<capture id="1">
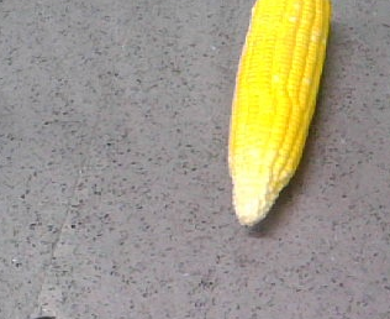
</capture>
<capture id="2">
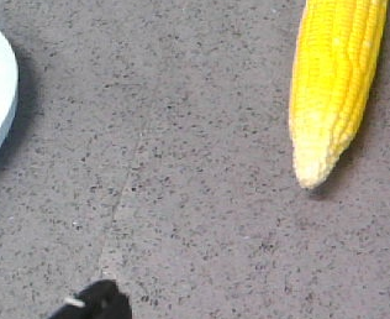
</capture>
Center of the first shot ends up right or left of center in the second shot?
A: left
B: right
B

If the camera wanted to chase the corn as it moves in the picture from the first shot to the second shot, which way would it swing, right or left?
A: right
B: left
A

